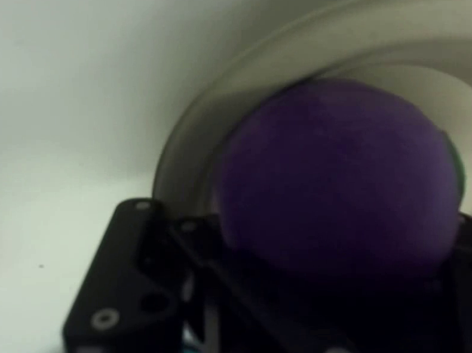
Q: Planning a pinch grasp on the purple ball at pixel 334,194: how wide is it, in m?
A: 0.057 meters
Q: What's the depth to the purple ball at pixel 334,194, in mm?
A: 93 millimeters
